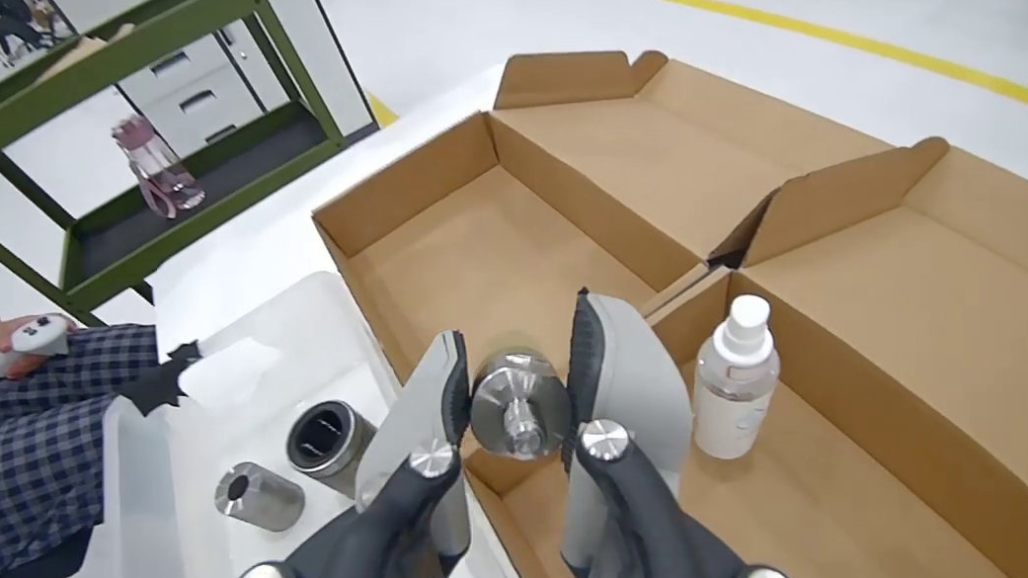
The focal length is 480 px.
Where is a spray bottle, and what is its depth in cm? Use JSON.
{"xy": [736, 383], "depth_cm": 22.4}
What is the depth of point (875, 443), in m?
0.268
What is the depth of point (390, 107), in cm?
211.8
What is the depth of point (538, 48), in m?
2.104
